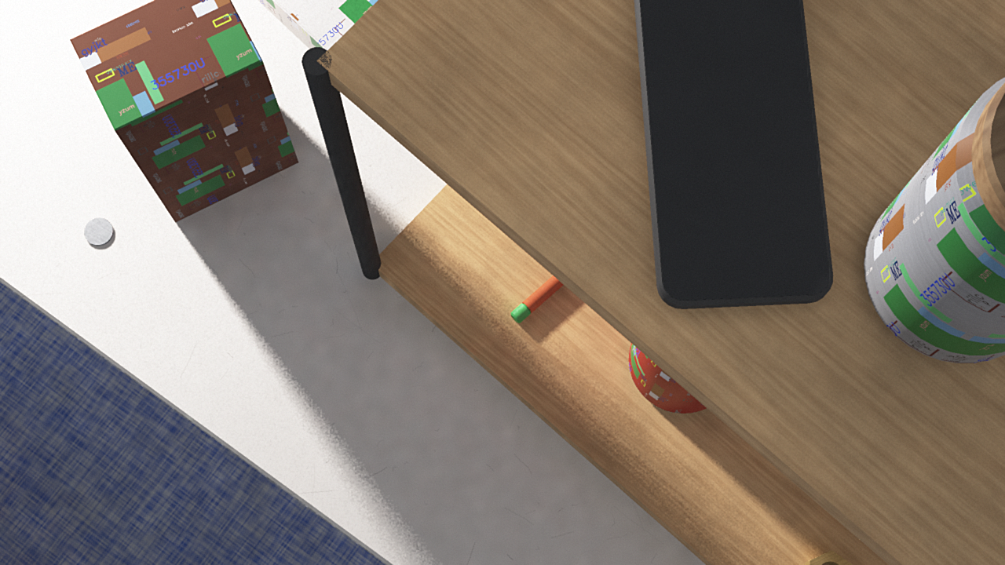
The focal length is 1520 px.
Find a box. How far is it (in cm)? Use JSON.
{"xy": [188, 100], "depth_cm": 82.7}
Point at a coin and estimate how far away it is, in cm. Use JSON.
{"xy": [98, 231], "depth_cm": 97.4}
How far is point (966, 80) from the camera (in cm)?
65.0
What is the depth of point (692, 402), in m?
0.892
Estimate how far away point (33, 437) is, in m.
1.806
